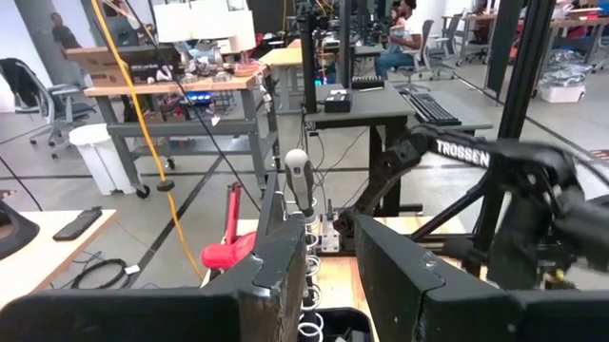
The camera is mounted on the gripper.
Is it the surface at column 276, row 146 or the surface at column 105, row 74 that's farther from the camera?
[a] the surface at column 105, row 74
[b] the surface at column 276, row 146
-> b
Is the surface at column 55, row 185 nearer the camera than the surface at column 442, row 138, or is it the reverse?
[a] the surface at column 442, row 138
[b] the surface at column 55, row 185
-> a
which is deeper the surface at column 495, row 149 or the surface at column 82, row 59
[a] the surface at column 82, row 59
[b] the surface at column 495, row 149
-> a
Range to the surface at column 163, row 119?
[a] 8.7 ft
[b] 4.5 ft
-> a
